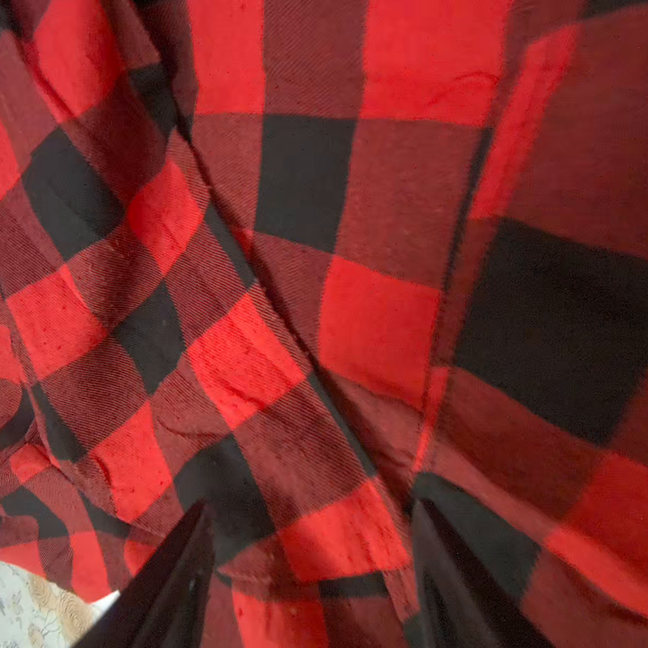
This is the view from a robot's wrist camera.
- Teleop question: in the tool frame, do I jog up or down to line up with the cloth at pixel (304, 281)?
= up
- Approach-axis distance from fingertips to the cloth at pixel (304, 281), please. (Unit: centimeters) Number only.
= 5.3
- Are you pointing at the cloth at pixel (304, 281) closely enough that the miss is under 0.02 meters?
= No.
